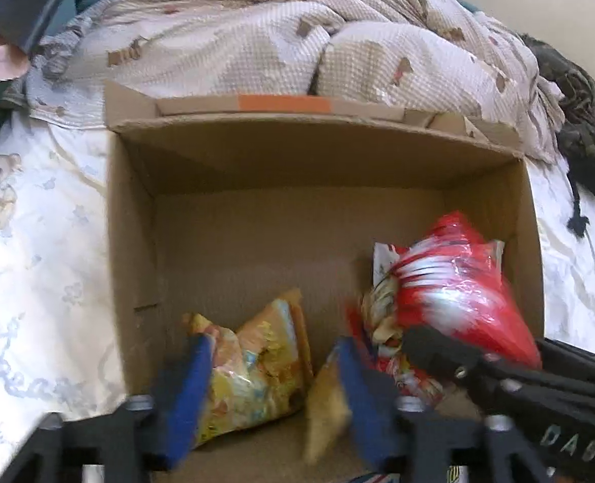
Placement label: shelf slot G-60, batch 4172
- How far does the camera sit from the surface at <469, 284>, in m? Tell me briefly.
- Around 0.148 m.
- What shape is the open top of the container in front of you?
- Rectangular
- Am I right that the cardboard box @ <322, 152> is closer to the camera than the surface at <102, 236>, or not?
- Yes.
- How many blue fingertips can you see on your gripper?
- There are two blue fingertips.
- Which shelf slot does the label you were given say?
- Slot G-60
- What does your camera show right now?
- An open cardboard box on a bed holds several colourful packets, with your blue-tipped gripper in front and a black arm at the right.
